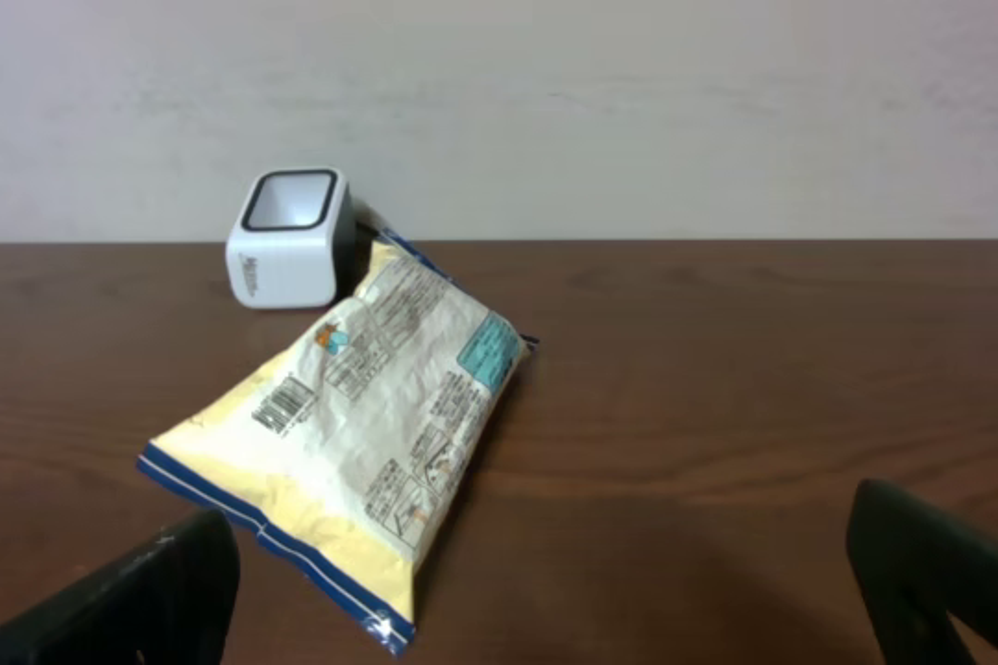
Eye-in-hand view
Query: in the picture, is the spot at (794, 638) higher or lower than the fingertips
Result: lower
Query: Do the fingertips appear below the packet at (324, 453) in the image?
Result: yes
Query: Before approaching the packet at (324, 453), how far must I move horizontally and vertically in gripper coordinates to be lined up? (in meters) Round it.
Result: left by 0.09, then down by 0.08
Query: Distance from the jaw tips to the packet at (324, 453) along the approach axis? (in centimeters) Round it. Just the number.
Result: 14
